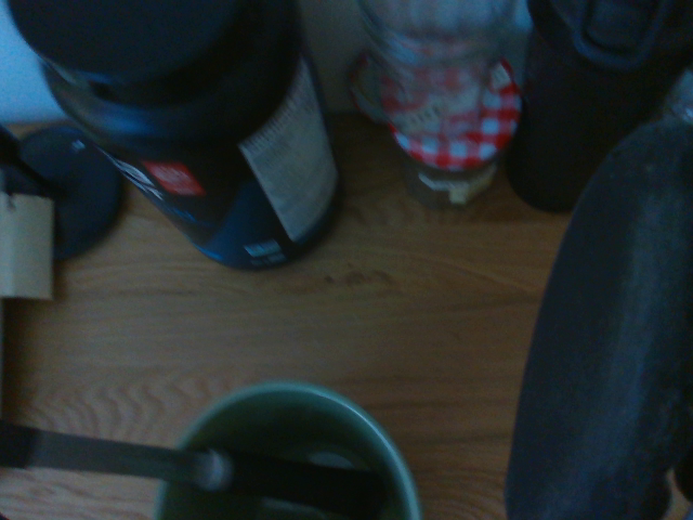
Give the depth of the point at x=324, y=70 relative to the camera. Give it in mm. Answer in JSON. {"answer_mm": 485}
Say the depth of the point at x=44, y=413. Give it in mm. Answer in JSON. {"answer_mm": 467}
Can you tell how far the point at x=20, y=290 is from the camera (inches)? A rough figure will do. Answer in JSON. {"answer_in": 18}
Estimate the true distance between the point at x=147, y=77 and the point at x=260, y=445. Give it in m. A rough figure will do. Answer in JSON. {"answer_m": 0.24}
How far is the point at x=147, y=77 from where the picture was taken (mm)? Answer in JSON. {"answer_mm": 265}
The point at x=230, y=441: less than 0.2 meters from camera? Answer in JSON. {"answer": false}
